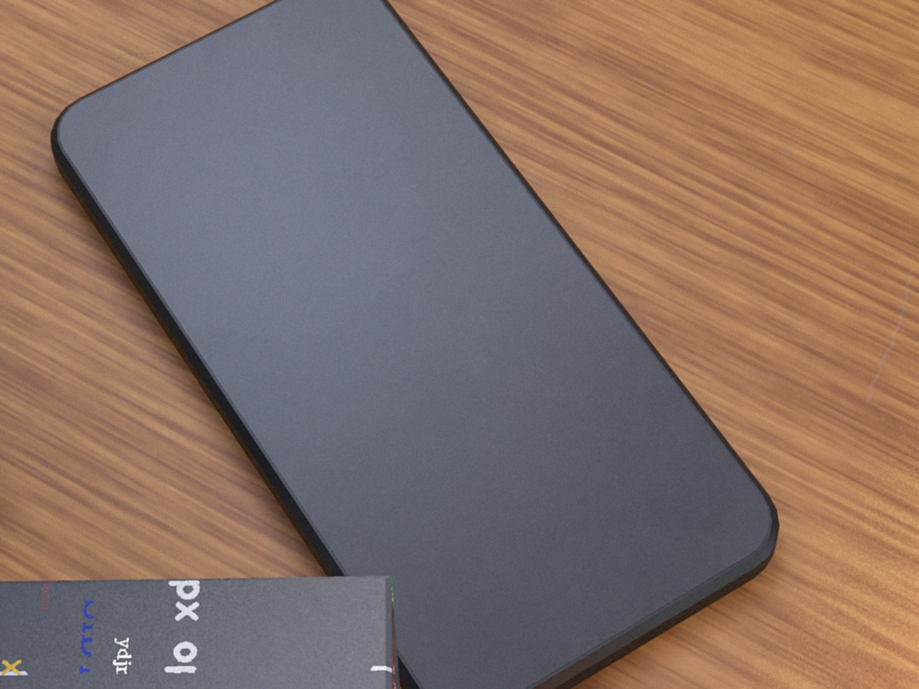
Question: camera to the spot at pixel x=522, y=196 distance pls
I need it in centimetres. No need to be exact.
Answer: 48

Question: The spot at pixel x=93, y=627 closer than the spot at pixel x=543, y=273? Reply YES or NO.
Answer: YES.

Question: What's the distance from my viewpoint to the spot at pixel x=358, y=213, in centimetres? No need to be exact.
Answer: 48

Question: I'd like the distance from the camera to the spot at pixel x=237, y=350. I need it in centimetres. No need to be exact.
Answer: 47

